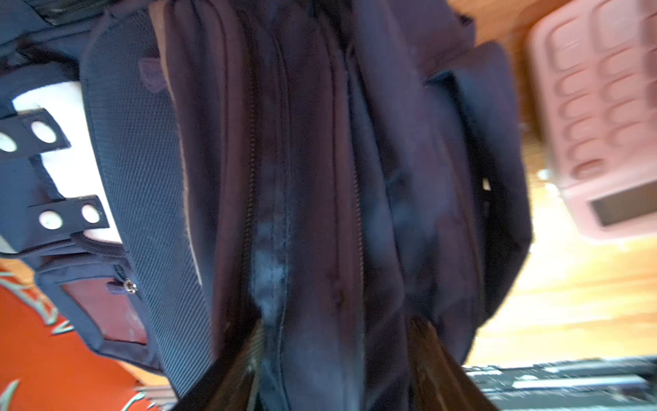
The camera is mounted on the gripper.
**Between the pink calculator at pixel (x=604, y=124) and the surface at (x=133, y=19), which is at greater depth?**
The pink calculator at pixel (x=604, y=124) lies farther out.

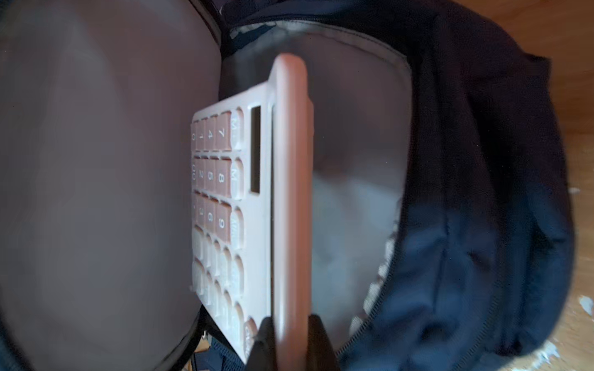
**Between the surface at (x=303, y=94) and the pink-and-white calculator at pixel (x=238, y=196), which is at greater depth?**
The pink-and-white calculator at pixel (x=238, y=196) lies farther out.

